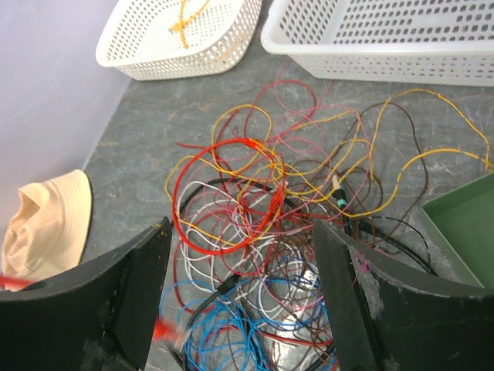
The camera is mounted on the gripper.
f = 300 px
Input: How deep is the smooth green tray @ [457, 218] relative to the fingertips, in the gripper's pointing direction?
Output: 92 mm
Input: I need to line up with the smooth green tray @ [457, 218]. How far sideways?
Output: 221 mm right
